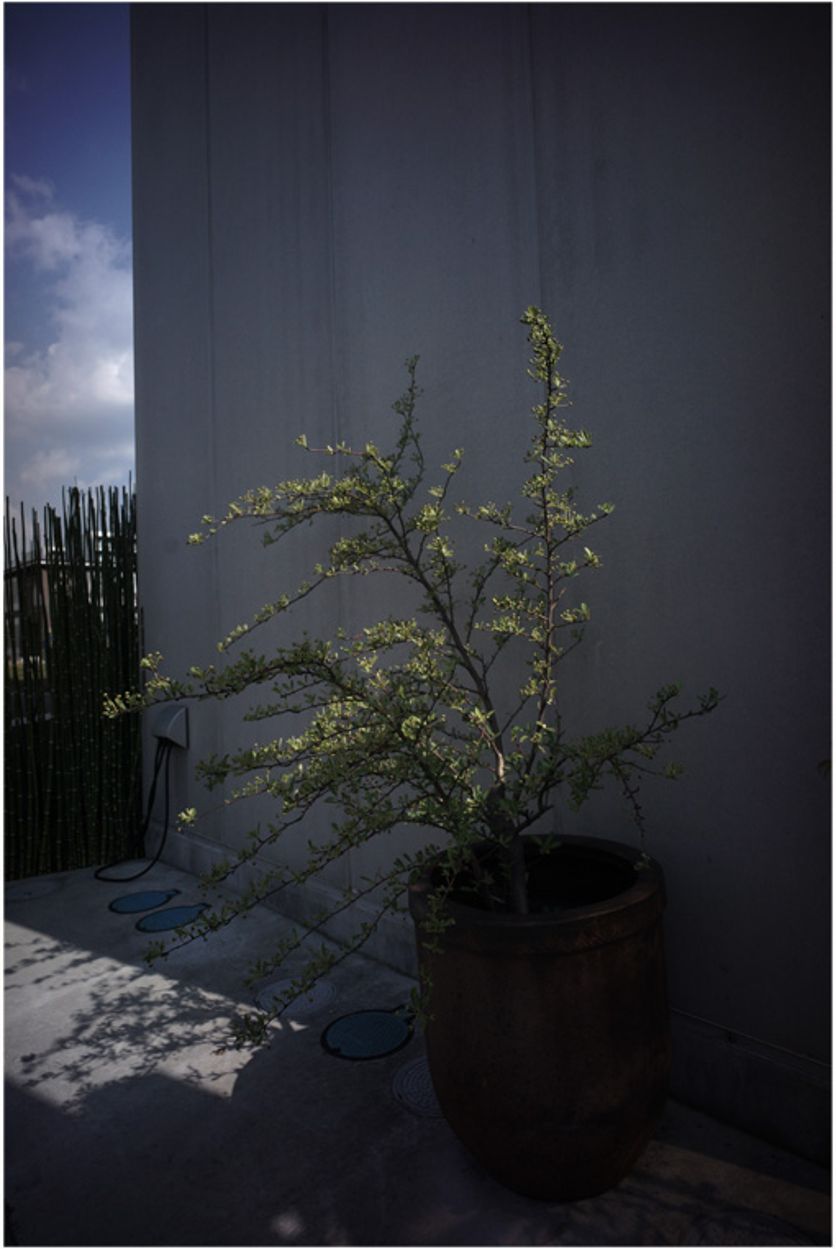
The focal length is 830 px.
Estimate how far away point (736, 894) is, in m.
1.646
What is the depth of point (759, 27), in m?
1.585
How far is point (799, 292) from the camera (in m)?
1.538
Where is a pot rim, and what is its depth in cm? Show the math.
Pixel: (569, 917)
Opposite edges: (415, 913), (664, 884)
Apparent size = sqrt((664 - 415)^2 + (913 - 884)^2) = 251 px
Actual size ≈ 42.8 cm
Distance = focal length * actual size / apparent size = 830 * 42.8 / 251 = 141.5 cm
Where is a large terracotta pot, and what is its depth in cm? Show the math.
Pixel: (554, 1021)
Opposite edges: (538, 1195), (571, 838)
Apparent size = sqrt((571 - 538)^2 + (1195 - 838)^2) = 359 px
Actual size ≈ 60.5 cm
Distance = focal length * actual size / apparent size = 830 * 60.5 / 359 = 139.9 cm
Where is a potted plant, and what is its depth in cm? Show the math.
Pixel: (461, 781)
Opposite edges: (408, 361), (572, 1194)
Apparent size = sqrt((572 - 408)^2 + (1194 - 361)^2) = 849 px
Actual size ≈ 156.9 cm
Distance = focal length * actual size / apparent size = 830 * 156.9 / 849 = 153.4 cm
